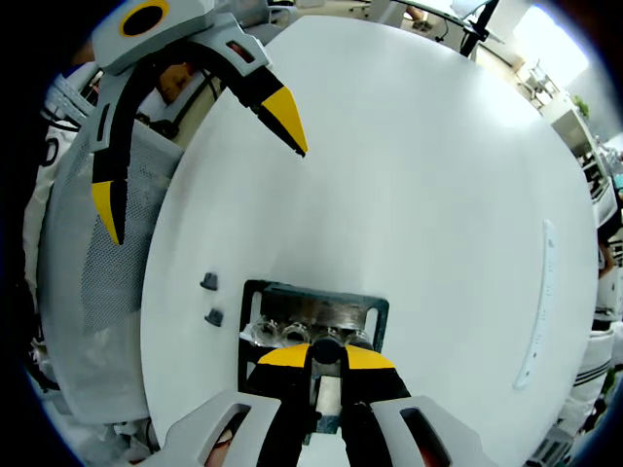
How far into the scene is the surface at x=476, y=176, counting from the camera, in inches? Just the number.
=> 8.1
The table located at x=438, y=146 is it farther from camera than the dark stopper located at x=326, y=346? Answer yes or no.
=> Yes.
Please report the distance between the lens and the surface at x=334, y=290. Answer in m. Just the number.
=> 0.188
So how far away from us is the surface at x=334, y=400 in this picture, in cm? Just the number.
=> 14.9
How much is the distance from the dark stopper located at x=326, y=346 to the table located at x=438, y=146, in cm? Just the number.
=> 25.6
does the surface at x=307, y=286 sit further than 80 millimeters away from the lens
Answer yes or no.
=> Yes.
